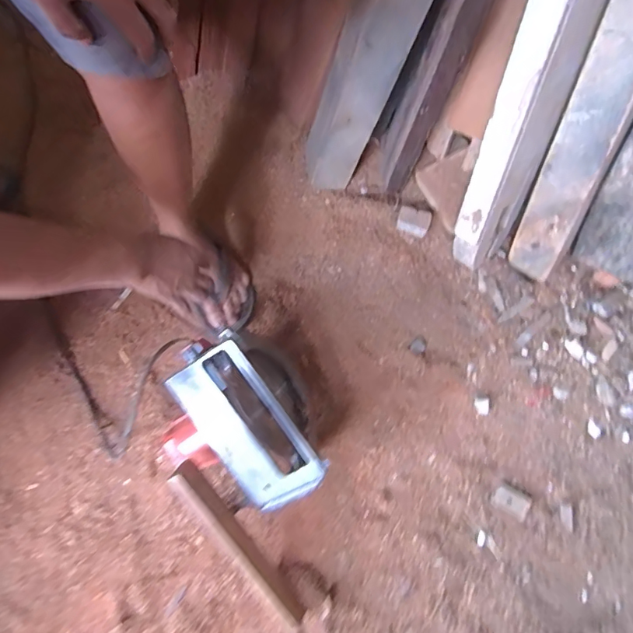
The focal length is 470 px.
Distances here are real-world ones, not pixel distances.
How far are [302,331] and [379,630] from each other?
1.625 feet

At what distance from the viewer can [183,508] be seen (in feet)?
2.482

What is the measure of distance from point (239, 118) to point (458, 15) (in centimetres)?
52.6

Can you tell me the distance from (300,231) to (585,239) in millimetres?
529

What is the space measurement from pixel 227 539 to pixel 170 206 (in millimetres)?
516

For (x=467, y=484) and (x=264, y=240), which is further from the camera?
(x=264, y=240)

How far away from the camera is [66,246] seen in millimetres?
464

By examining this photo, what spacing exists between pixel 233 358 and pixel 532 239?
0.563 metres

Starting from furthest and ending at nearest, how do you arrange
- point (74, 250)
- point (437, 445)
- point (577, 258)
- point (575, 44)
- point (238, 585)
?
point (577, 258) → point (437, 445) → point (238, 585) → point (575, 44) → point (74, 250)

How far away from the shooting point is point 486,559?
760 mm

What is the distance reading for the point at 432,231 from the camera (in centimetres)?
89.9

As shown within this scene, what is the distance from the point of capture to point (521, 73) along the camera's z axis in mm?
633

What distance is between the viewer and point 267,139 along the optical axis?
1.018m

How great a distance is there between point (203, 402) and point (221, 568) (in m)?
0.283

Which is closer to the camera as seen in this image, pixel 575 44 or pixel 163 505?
pixel 575 44

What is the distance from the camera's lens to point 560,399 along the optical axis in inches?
32.80

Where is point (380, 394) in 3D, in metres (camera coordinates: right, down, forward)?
(0.113, 0.137, 0.822)

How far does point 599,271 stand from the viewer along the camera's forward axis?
0.879 meters

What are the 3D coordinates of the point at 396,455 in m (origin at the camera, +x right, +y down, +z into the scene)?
(0.137, 0.236, 0.795)

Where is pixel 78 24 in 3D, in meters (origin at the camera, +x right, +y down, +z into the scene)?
(-0.229, -0.282, 0.451)

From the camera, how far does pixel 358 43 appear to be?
0.692 metres

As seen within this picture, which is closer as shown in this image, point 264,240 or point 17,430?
point 17,430

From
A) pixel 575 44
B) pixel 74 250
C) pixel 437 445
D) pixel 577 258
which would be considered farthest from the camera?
pixel 577 258
